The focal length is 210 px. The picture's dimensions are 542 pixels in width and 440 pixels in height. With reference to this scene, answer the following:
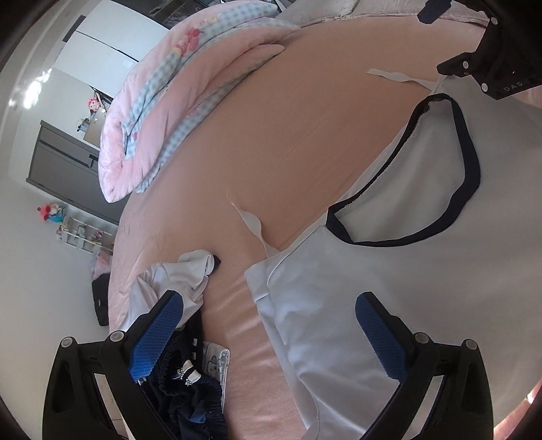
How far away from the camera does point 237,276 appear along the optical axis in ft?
0.823

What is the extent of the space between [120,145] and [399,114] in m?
0.807

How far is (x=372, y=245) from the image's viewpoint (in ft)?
0.412

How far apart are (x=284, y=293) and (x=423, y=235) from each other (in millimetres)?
108

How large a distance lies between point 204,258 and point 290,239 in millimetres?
127

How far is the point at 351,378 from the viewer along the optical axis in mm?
100

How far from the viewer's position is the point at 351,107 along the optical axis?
0.226m

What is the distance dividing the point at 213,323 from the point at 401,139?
29.4 centimetres

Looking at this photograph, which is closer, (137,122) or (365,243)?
(365,243)

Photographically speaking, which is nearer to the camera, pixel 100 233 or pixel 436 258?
pixel 436 258

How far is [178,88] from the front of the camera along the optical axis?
0.495 m

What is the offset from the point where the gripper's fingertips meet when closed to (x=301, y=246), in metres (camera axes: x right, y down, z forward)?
(0.026, -0.023, 0.031)

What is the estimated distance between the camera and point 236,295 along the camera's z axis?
0.785 ft

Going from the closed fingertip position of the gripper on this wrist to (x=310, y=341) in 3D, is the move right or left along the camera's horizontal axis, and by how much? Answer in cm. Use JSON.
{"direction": "right", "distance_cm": 3.0}

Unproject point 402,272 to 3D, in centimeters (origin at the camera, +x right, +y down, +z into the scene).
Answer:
(8.2, 2.5, 10.6)

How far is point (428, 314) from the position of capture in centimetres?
8.8

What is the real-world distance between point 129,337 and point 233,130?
449 mm

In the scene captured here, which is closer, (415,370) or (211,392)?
(415,370)

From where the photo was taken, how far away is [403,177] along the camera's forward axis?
0.138 meters

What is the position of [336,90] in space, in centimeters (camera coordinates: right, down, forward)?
(10.6, -22.0, 25.7)

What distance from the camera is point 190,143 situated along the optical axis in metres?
0.607

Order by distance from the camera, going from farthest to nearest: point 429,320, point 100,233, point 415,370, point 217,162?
point 100,233
point 217,162
point 429,320
point 415,370

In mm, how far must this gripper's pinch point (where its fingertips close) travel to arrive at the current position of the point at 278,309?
35

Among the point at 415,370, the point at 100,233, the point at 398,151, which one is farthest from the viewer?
the point at 100,233

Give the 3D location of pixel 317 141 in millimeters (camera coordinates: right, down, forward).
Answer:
(63, -115, 244)

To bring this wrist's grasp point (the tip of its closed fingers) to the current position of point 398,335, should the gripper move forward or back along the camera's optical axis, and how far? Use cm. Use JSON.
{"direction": "back", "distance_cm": 6.7}

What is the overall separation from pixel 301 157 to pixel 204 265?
0.627ft
